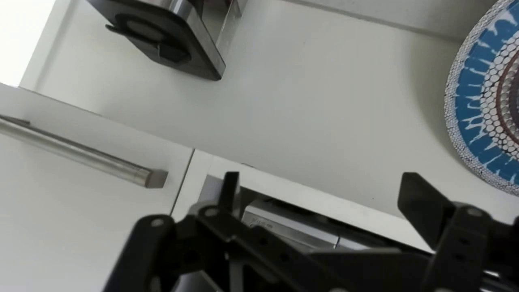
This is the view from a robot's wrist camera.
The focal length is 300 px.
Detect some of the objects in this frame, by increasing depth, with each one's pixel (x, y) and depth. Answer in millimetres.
1. white cabinet: [198, 185]; 269 mm
2. white cabinet: [65, 224]; 280 mm
3. black coffee machine: [192, 37]; 451 mm
4. blue mosaic plate: [481, 110]; 540 mm

